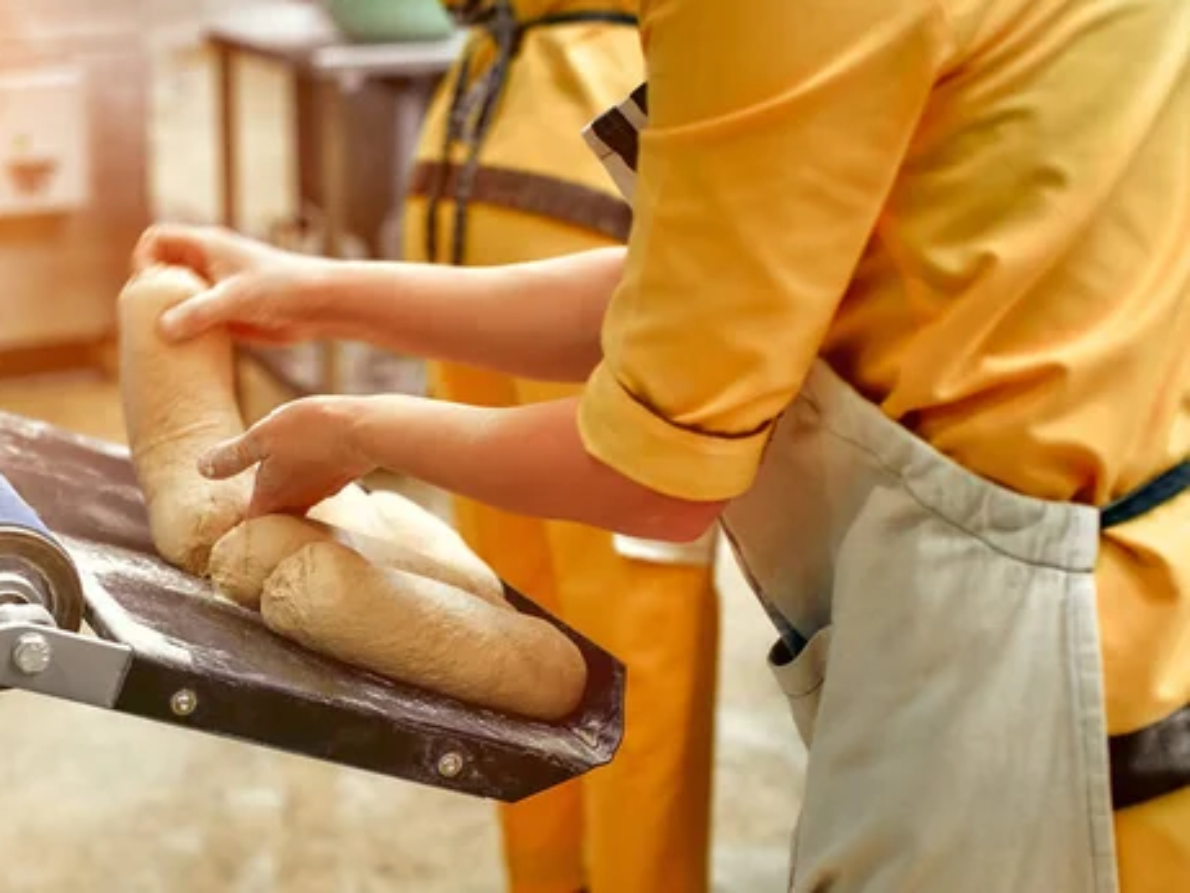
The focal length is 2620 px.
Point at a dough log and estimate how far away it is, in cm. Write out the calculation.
Position in the image: (424, 633)
Opposite edges: (267, 581), (584, 687)
Span in pixels = sqrt((584 - 267)**2 + (687 - 581)**2) = 334 px
Actual span ~ 25.8 cm
Distance from the camera = focal length * actual span / span in pixels = 2620 * 25.8 / 334 = 202.4 cm
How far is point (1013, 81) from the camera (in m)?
1.777
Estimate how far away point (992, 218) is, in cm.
179.2
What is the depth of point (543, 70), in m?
2.692
